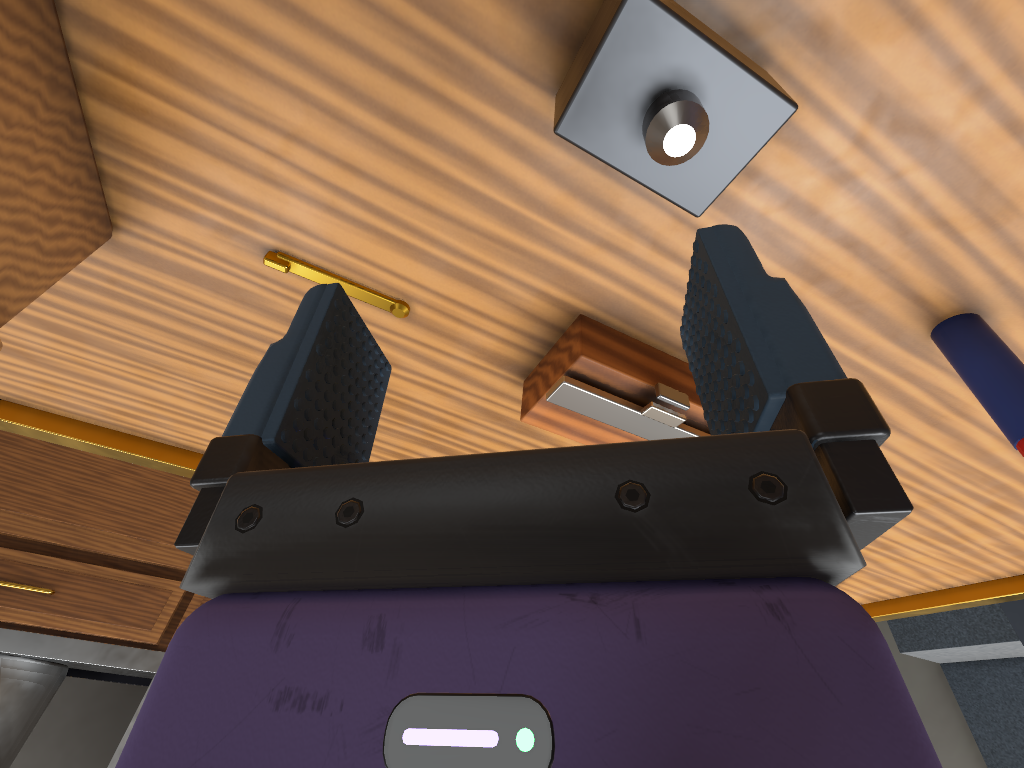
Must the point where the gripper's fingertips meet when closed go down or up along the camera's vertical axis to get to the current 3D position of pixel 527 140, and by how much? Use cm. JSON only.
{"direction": "up", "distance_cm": 12.0}

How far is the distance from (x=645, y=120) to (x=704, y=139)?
0.027 m

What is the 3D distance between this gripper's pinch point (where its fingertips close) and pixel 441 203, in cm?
19.4

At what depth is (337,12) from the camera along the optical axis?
218 millimetres

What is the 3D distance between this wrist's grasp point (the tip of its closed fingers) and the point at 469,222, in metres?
0.194

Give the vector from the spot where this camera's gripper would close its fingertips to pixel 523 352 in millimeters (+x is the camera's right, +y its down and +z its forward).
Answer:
(8, -6, 262)

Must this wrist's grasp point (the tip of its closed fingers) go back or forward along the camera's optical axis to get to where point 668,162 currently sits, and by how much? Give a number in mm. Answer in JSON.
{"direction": "forward", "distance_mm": 65}

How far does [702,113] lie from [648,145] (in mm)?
23

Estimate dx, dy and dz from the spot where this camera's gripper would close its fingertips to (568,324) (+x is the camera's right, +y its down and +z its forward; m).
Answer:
(0.045, -0.027, 0.232)

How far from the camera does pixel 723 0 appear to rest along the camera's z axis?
20.2cm

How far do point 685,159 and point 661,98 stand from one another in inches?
1.06

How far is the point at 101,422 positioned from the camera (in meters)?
0.554

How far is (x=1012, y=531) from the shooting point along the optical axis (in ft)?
1.859

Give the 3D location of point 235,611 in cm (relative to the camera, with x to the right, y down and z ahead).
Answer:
(-3.9, 3.2, 6.2)

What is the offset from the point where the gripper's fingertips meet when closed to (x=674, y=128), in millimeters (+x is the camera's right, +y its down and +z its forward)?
(65, -83, 50)

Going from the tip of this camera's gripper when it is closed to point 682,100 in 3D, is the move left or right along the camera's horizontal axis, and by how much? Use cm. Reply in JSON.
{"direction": "right", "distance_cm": 6.7}

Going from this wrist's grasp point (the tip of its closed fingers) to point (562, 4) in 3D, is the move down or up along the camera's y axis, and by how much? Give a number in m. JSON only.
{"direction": "up", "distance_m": 0.159}

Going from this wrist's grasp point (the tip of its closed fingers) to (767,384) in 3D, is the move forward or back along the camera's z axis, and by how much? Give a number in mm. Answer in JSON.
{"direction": "back", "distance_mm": 53}

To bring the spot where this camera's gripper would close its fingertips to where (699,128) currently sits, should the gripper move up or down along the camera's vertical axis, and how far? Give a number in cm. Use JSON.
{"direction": "up", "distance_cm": 8.4}

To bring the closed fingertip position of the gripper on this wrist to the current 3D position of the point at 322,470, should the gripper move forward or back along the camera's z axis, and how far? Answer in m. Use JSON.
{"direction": "back", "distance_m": 0.055}
